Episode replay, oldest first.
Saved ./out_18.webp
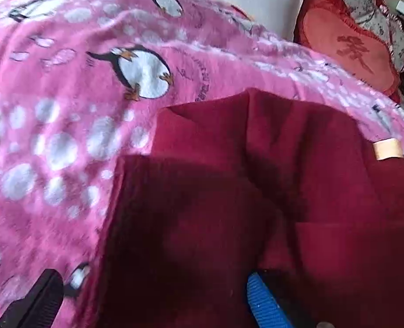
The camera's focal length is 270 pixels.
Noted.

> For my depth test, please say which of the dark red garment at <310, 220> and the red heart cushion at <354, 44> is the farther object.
the red heart cushion
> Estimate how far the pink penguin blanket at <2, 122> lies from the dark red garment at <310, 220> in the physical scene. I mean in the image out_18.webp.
about 18.5 cm
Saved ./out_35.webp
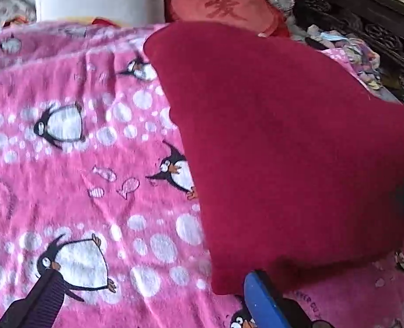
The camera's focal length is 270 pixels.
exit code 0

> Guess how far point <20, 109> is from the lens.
about 22.2 cm
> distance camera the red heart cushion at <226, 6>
about 75.1 cm
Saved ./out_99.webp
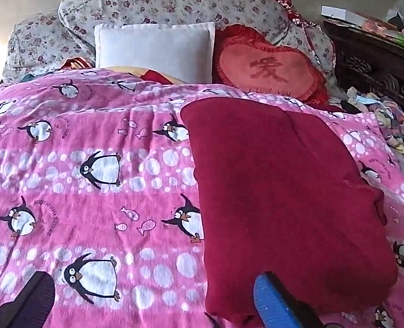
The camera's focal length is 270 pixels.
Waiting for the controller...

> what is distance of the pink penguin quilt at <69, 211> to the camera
about 26.6 cm
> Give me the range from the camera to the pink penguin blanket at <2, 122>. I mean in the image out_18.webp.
about 12.0 cm
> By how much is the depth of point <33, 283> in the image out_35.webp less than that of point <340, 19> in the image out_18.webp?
52.5 cm
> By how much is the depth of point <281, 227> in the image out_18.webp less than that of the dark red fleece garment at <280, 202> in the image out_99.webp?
9.1 cm
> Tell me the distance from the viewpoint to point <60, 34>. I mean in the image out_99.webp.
about 81.7 cm
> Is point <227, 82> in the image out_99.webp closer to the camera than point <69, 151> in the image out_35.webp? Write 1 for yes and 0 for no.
0
